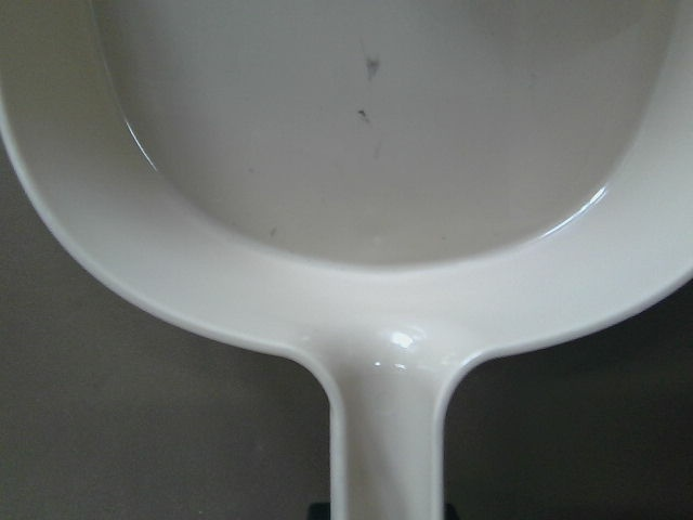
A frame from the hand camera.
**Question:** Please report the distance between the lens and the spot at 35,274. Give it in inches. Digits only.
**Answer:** 7.7

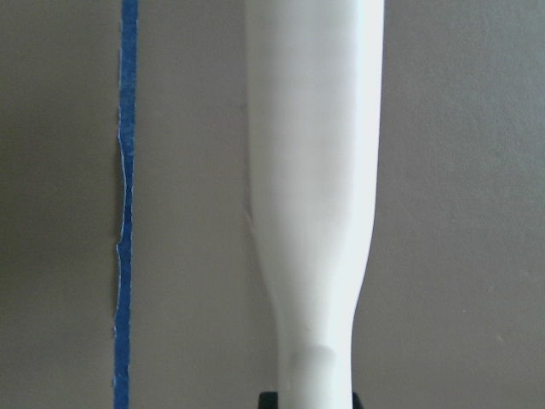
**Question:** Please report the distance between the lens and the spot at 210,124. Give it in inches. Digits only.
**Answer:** 8.9

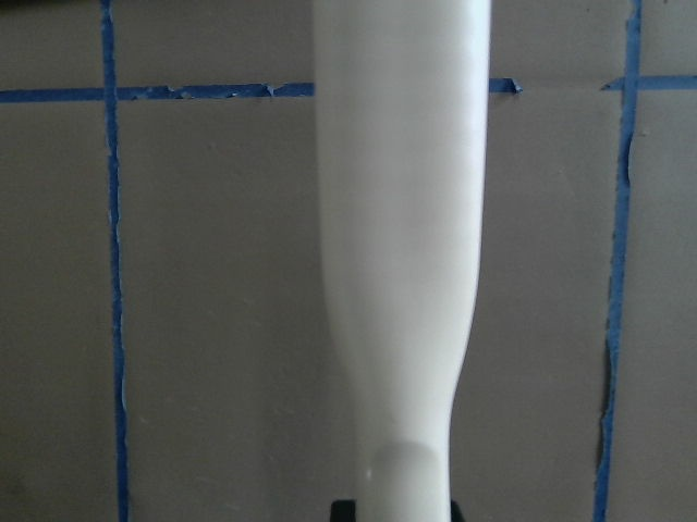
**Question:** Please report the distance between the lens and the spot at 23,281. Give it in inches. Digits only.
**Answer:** 16.2

